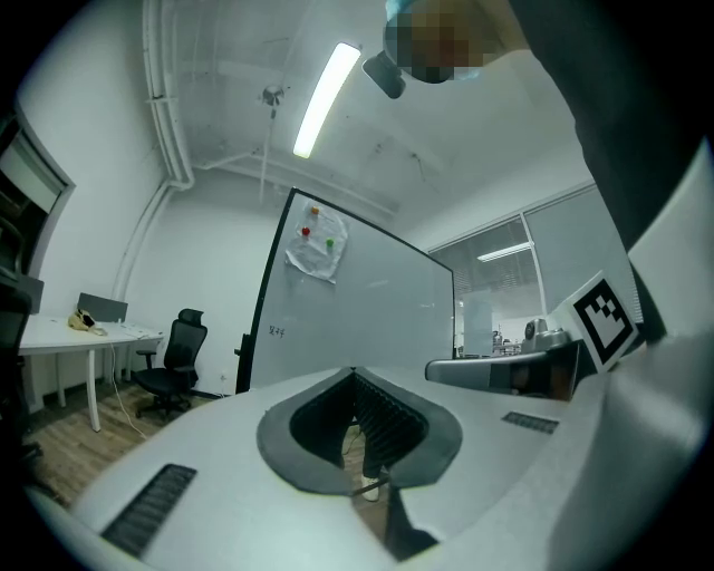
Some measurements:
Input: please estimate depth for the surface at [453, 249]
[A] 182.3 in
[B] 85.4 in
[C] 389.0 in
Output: [B]
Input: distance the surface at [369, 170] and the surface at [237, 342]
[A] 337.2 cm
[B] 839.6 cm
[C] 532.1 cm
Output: [A]
